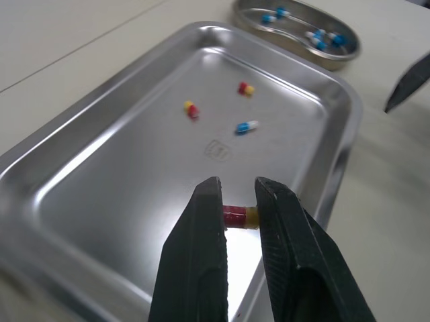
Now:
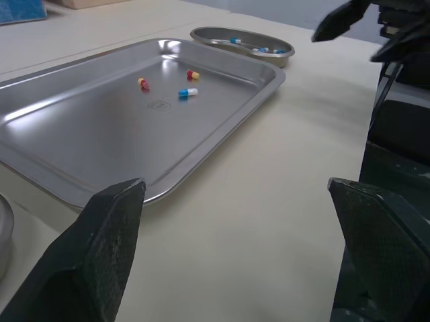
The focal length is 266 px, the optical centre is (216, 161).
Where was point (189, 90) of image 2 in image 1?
[250, 124]
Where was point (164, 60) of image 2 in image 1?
[204, 55]
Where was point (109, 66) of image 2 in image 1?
[145, 80]
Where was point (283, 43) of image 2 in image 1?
[345, 27]
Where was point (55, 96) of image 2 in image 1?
[91, 145]
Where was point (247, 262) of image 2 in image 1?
out of view
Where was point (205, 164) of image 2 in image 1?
hidden
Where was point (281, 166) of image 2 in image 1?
[367, 255]
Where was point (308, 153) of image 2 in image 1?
[391, 231]
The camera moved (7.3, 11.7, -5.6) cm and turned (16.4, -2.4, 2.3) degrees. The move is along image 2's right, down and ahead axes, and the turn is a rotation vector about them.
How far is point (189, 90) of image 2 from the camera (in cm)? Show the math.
In image 1: (250, 124)
Lens distortion: small
With the camera's turn undone = (250, 124) rotated by (-16.4, 2.4, -2.3) degrees = (262, 199)
Shift in y = 199 − 90 = 109 px
Pixels from centre = 199 − 161 = 38 px
Depth = (focal length × move down − pixels from centre × move ahead) / shift = (266 × 11.7 − 38 × (-5.6)) / 109 = (3112.2 − (-212.8)) / 109 = 3325 / 109 = 30.5 cm
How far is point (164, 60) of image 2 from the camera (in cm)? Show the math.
In image 1: (204, 55)
Lens distortion: small
With the camera's turn undone = (204, 55) rotated by (-16.4, 2.4, -2.3) degrees = (213, 137)
Shift in y = 137 − 60 = 77 px
Pixels from centre = 137 − 161 = -24 px
Depth = (focal length × move down − pixels from centre × move ahead) / shift = (266 × 11.7 − (-24) × (-5.6)) / 77 = (3112.2 − 134.4) / 77 = 2977.8 / 77 = 38.7 cm
